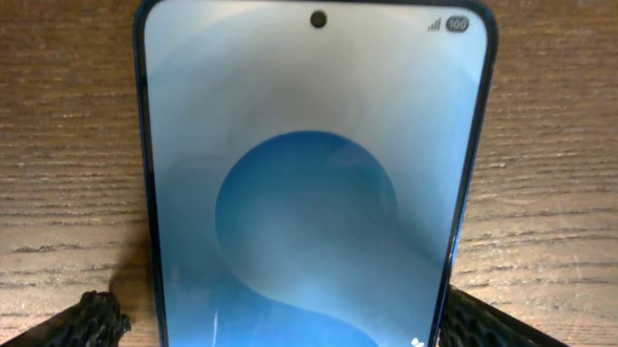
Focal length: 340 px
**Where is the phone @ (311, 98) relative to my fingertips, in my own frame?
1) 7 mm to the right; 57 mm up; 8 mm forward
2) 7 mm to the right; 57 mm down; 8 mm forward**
1

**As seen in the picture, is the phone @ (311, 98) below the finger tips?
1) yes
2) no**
2

